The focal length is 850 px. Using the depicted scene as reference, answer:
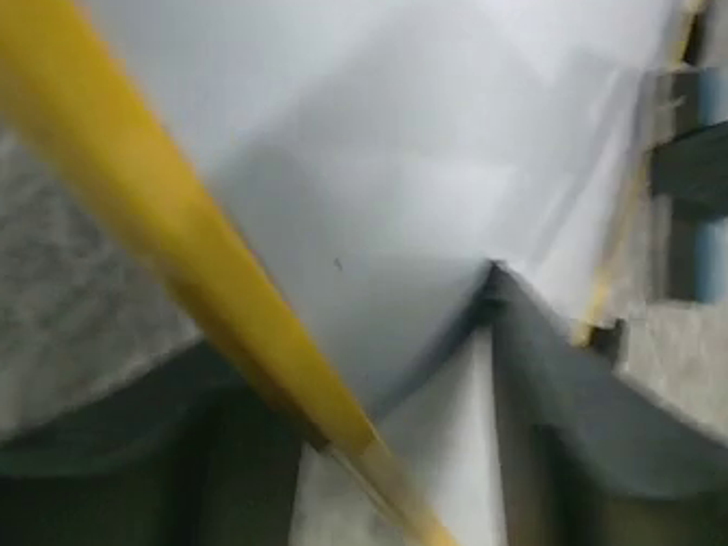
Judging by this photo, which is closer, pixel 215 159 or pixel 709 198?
pixel 215 159

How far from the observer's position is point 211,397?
0.092 meters

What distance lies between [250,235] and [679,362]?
30.3 centimetres

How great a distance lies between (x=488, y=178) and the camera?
0.484 ft

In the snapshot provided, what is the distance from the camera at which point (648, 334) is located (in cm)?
33.9

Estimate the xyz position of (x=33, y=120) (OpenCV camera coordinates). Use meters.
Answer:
(-0.024, -0.011, 0.062)

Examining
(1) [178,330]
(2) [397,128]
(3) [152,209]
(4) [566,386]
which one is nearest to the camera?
(3) [152,209]

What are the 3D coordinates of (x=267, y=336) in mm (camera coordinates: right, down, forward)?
(-10, 7, 92)

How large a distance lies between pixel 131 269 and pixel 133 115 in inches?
6.25

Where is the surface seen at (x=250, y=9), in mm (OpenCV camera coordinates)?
(-11, -25, 80)

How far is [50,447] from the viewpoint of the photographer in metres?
0.076

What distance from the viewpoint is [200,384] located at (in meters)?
0.095

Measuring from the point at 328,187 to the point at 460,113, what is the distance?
4.0 cm

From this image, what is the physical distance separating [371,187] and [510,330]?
26mm

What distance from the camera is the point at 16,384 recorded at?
0.203 metres

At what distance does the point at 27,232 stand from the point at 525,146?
0.119 metres

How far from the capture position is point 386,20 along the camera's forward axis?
104 millimetres

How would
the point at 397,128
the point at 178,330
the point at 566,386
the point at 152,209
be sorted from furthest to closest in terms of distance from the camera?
1. the point at 178,330
2. the point at 397,128
3. the point at 566,386
4. the point at 152,209

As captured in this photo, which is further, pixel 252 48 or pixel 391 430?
pixel 391 430

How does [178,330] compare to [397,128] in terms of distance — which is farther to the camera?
[178,330]

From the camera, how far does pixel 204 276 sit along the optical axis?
80 millimetres

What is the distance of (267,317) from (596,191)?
0.156m

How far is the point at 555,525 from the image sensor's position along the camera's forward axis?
67 millimetres
